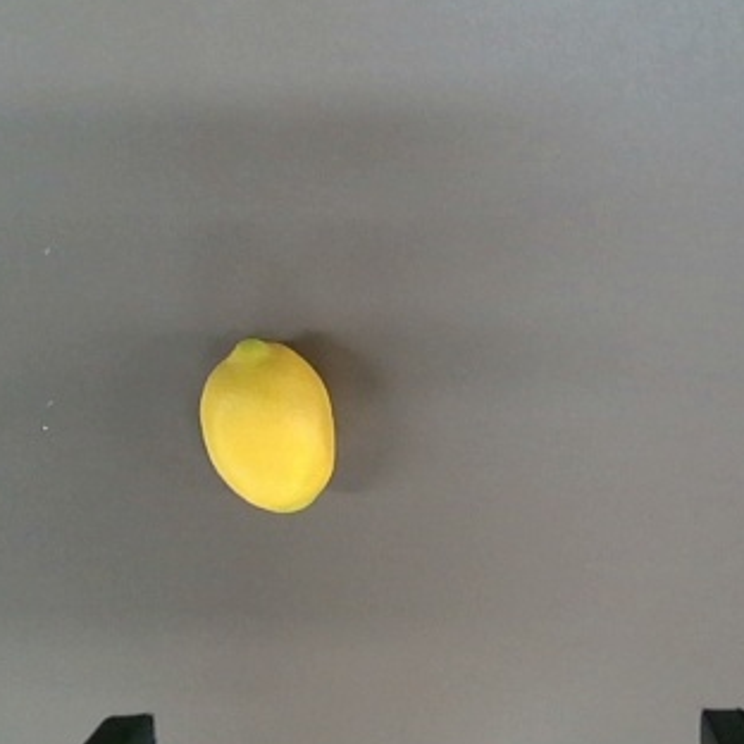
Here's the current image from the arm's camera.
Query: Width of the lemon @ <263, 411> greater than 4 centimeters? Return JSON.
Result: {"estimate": true}
